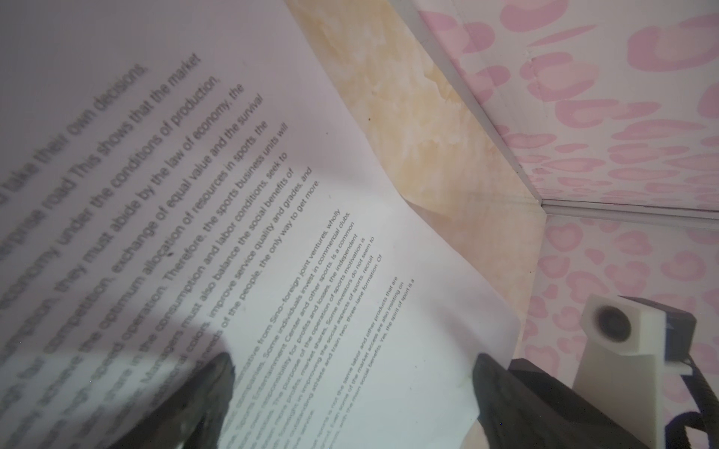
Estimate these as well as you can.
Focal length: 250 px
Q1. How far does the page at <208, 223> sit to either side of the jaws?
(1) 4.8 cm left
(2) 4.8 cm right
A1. 1

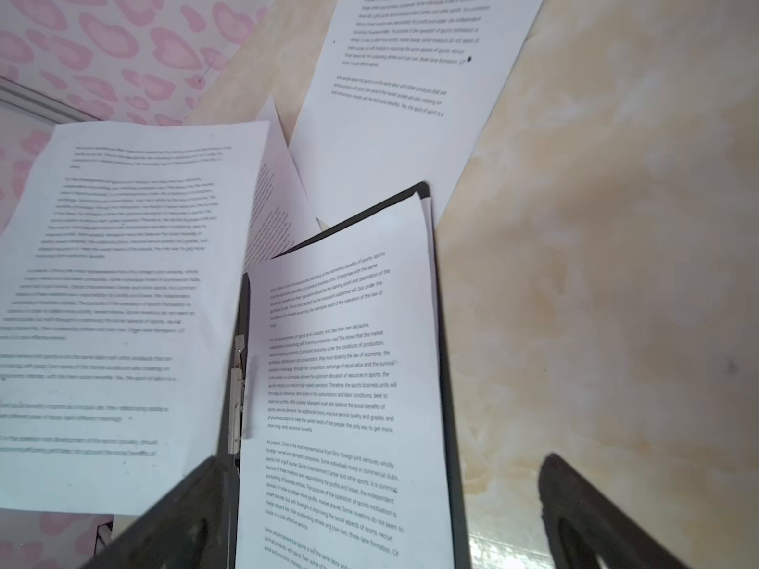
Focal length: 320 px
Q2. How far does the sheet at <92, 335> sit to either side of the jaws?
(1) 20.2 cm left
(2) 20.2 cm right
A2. 1

